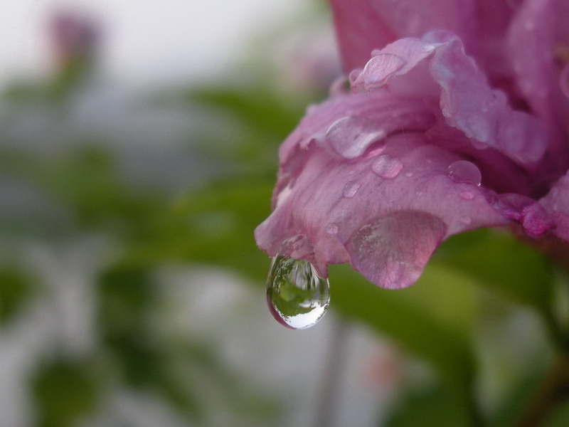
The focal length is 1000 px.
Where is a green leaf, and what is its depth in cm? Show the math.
Pixel: (418, 320)
Edge pixels: (331, 266), (474, 357)
Size in the image = √((474 − 331)² + (357 − 266)²) = 169 px
Real size ≈ 1.8 cm
Depth = focal length × real size / size in the image = 1000 × 1.8 / 169 = 10.7 cm
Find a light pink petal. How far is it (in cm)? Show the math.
Pixel: (375, 208)
Edge pixels: (257, 228), (488, 202)
Size in the image = √((488 − 257)² + (228 − 202)²) = 232 px
Real size ≈ 1.5 cm
Depth = focal length × real size / size in the image = 1000 × 1.5 / 232 = 6.5 cm
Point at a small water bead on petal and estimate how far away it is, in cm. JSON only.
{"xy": [296, 293], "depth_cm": 7.0}
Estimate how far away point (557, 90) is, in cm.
7.5
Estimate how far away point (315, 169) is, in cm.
6.9
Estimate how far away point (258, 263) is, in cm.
11.1
